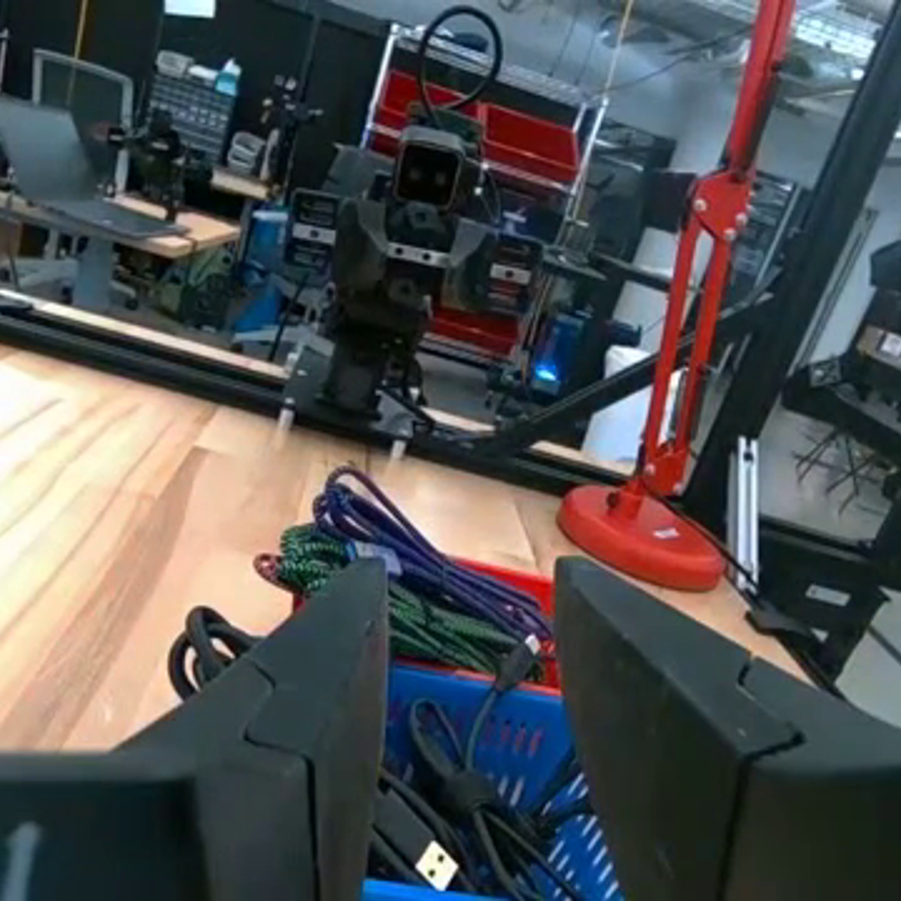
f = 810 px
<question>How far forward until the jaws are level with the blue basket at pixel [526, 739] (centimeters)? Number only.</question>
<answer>19.3</answer>
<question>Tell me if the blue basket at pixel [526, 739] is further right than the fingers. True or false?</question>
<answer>True.</answer>
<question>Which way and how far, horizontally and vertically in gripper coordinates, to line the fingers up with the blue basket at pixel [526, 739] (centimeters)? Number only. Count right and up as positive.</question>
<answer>[4.3, -17.9]</answer>
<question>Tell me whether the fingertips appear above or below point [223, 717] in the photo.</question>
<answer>Above.</answer>
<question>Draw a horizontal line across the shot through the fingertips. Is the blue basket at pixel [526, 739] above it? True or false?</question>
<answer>False.</answer>
